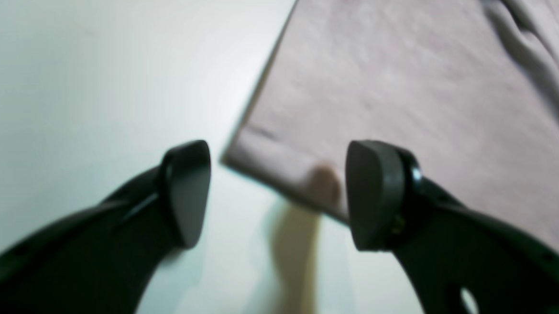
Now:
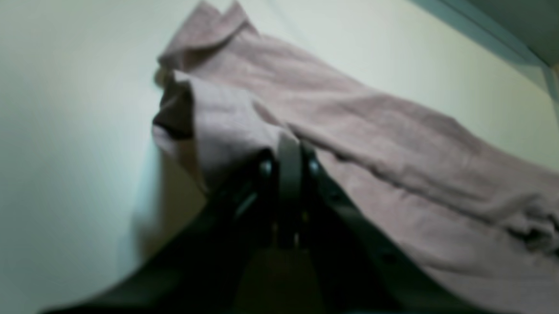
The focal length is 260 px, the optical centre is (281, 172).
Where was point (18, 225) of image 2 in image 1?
hidden
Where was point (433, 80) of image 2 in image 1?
out of view
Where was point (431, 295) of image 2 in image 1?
on the gripper
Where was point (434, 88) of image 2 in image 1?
out of view
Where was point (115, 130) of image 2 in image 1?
[250, 95]
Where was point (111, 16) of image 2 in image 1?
out of view
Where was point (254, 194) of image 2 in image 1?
on the gripper
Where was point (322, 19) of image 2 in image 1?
out of view
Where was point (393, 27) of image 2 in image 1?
out of view
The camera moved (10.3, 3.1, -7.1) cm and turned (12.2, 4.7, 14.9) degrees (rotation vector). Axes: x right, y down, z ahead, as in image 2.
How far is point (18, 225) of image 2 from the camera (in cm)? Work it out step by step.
Match in image 1: hidden, so can't triangulate
Depth ≈ 17.1 cm
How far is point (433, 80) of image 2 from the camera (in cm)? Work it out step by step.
Match in image 1: out of view, so can't triangulate
Depth ≈ 39.3 cm
